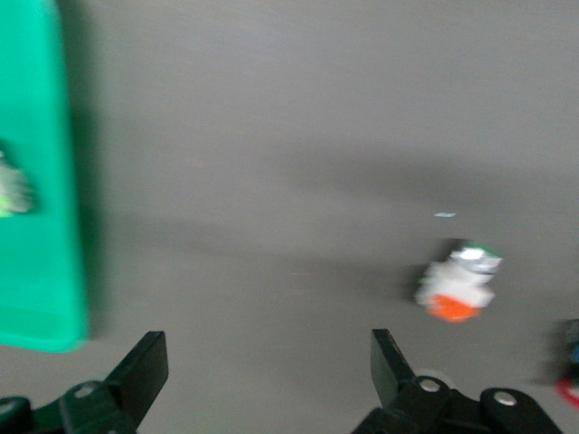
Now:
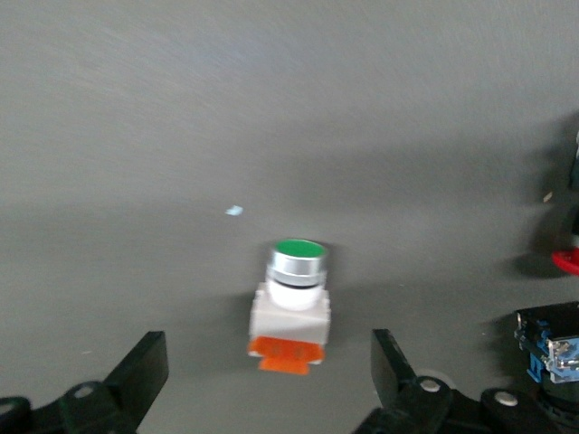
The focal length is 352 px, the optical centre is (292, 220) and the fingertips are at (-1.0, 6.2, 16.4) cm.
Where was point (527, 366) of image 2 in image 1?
[568, 366]
